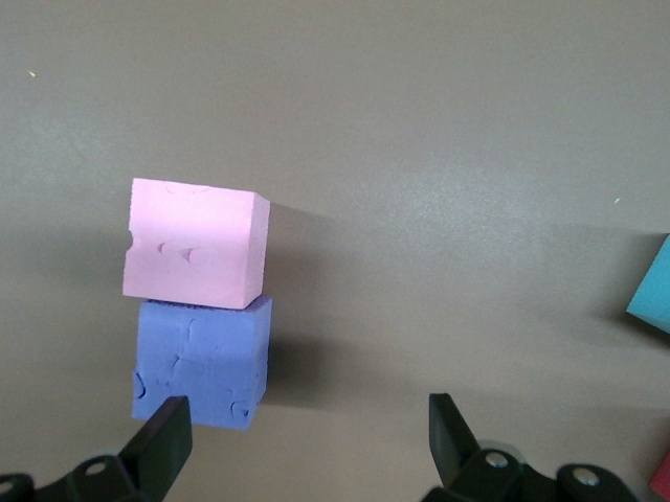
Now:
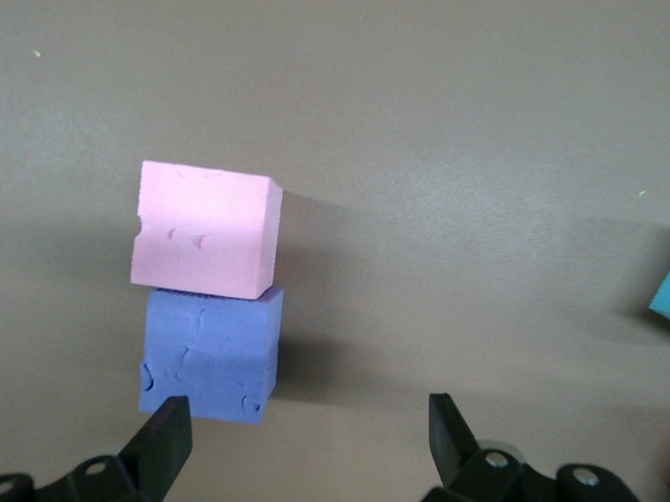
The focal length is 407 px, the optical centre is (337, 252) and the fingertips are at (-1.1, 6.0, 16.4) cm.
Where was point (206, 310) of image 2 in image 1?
[195, 320]
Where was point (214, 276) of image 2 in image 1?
[202, 287]
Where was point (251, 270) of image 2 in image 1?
[238, 281]
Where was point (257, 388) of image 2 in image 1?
[245, 394]
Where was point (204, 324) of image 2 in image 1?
[194, 334]
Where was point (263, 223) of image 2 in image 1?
[249, 236]
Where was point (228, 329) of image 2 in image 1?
[217, 338]
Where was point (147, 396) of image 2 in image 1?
[139, 404]
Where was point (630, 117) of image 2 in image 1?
[604, 128]
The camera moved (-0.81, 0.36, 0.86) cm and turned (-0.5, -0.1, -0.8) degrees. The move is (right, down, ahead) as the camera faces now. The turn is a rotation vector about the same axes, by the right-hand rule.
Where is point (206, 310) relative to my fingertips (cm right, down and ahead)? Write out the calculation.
Match in image 1: (195, 320)
Lens distortion: small
With the camera's turn undone = (195, 320) rotated by (0.5, 0.1, 0.8) degrees = (195, 314)
Shift in x = 195 - 206 = -11 px
Pixels from centre = 195 - 337 = -142 px
Depth = (focal length × move right - pixels from centre × move ahead) / shift = (407 × (-0.81) - (-142) × 0.86) / (-11) = (-329.67 - (-122.12)) / (-11) = -207.55 / (-11) = 18.9 cm
Right of the camera = (x - centre x) × depth / focal length = (206 - 337) × 18.9 / 407 = -6.1 cm
Down from the camera = (y - centre y) × depth / focal length = (310 - 252) × 18.9 / 407 = 2.7 cm
From the fingertips = (right, down, depth) - fingertips = (-6.1, 2.7, 18.9) - (-1.1, 6.0, 16.4) = (-5.0, -3.3, 2.5) cm
Would the fingertips close on that exact spot? no
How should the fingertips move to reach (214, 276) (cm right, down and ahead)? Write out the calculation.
Match in image 1: (202, 287)
Lens distortion: small, but the parallax is too slight for a reliable depth
Depth by eye ≈ 19.6 cm
Right of the camera = (x - centre x) × depth / focal length = (214 - 337) × 19.6 / 407 = -5.9 cm
Down from the camera = (y - centre y) × depth / focal length = (276 - 252) × 19.6 / 407 = 1.2 cm
From the fingertips = (right, down, depth) - fingertips = (-5.9, 1.2, 19.6) - (-1.1, 6.0, 16.4) = (-4.8, -4.8, 3.2) cm
Would the fingertips close on that exact spot? no
